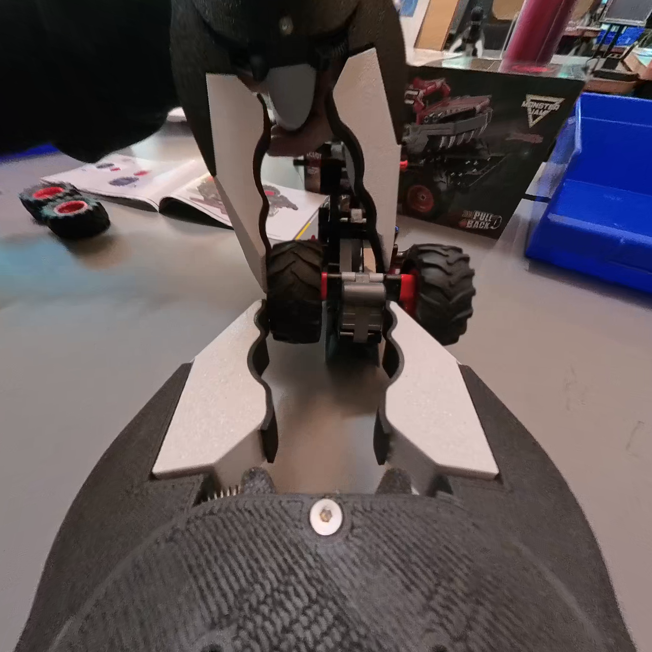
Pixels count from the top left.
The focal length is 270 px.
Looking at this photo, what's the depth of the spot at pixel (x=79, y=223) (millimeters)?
293
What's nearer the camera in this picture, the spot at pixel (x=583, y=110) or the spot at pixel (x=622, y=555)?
spot at pixel (x=622, y=555)
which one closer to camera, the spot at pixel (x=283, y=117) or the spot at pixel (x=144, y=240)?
spot at pixel (x=283, y=117)
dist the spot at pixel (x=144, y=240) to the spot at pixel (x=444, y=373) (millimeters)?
342
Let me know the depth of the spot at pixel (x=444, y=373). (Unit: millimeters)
87
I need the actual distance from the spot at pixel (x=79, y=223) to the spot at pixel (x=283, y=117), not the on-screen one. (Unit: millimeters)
271
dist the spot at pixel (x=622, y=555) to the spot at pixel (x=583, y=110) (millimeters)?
525
